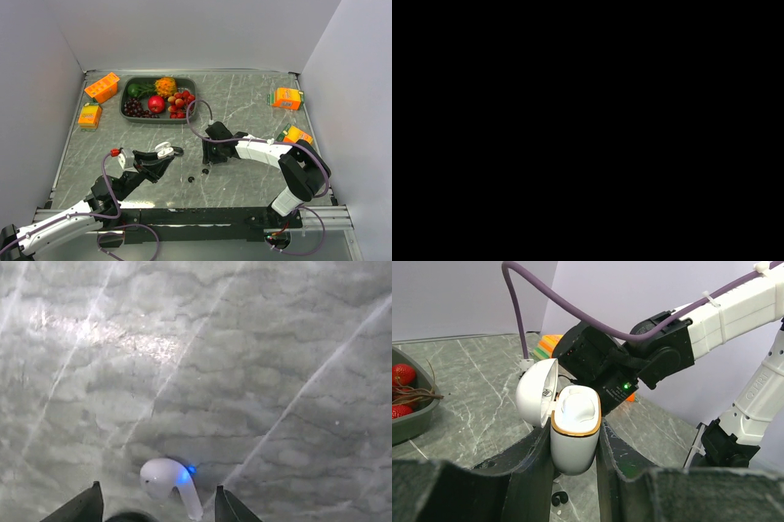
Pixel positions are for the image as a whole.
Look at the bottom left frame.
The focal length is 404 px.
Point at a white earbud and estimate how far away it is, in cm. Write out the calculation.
Location: (169, 481)
Edges: (144, 466), (199, 498)
Apparent span = √((199 − 144)² + (498 − 466)²) = 64 px
Real span ≈ 2.6 cm
Distance from the camera = focal length × real span ÷ apparent span = 404 × 2.6 ÷ 64 = 16.4 cm
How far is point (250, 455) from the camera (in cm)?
14.6
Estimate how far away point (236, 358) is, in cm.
13.2
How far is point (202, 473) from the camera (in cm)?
15.6
